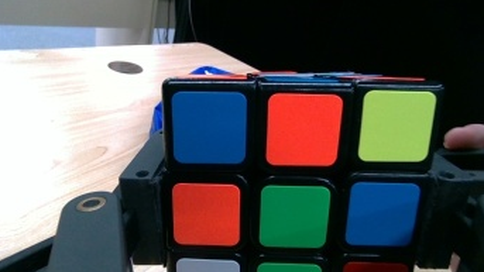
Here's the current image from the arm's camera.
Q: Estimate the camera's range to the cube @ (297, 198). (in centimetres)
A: Approximately 7.4 cm
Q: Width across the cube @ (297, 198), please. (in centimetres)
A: Approximately 1.7 cm
